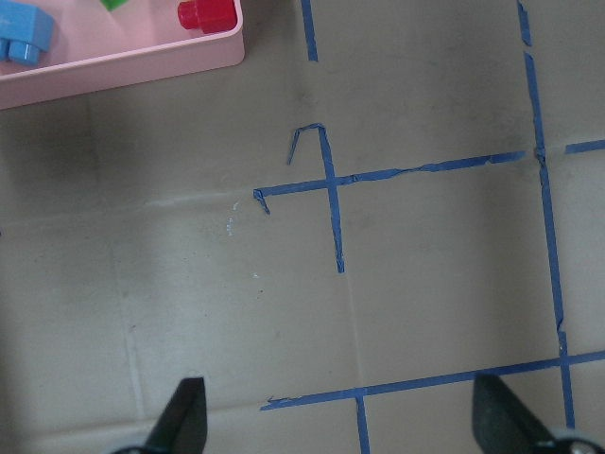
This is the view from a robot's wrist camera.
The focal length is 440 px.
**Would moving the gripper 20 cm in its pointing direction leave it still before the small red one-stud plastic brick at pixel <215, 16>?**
Yep.

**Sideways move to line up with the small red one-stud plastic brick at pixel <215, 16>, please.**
10.5 cm to the left.

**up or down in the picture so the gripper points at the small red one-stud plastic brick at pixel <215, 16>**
Up.

